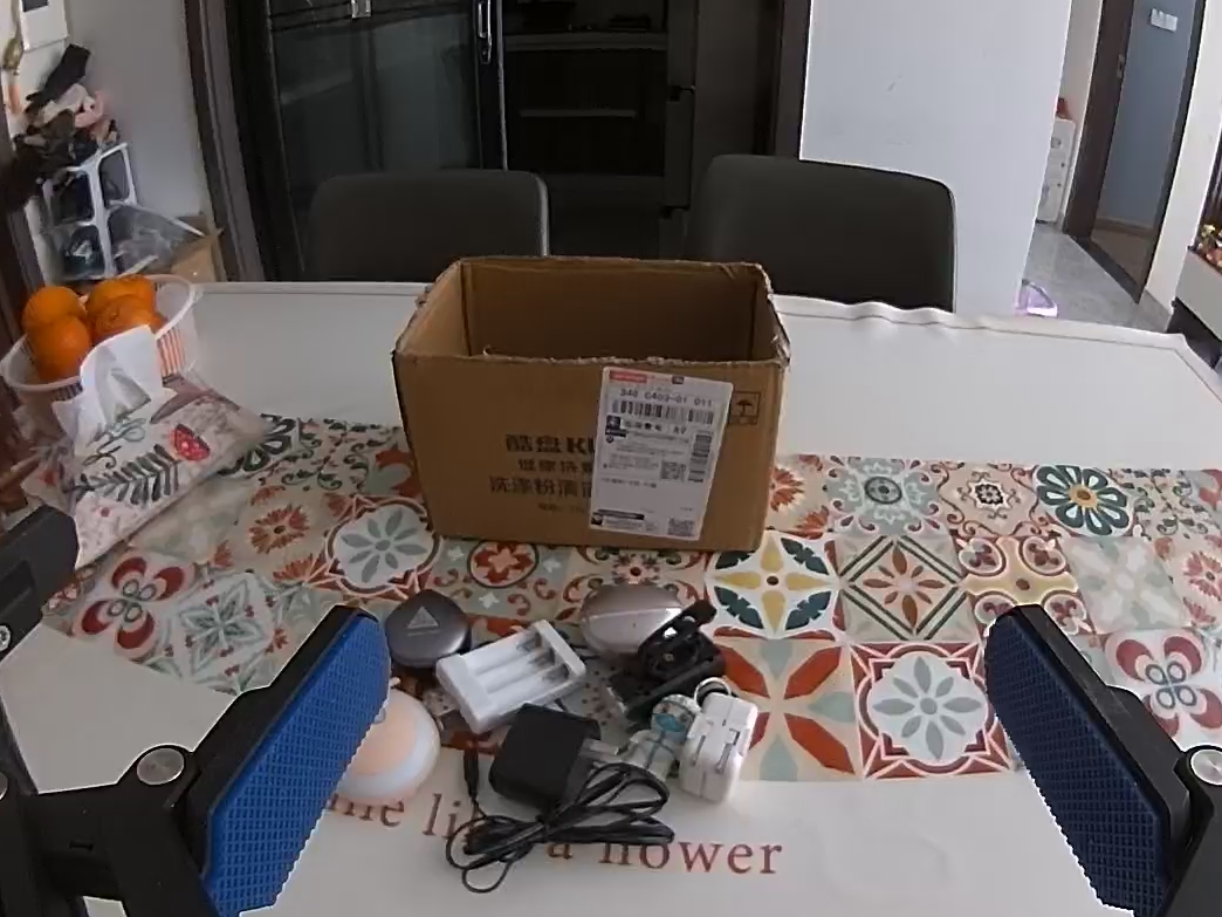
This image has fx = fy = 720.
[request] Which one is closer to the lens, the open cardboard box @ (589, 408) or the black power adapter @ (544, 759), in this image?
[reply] The black power adapter
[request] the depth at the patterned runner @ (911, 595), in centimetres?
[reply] 46.5 centimetres
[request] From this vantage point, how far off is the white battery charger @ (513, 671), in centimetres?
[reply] 39.2 centimetres
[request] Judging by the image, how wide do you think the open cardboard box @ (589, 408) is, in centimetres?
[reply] 23.6 centimetres
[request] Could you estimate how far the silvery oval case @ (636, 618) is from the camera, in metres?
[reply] 0.412 metres
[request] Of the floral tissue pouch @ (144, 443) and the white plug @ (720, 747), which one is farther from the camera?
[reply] The floral tissue pouch
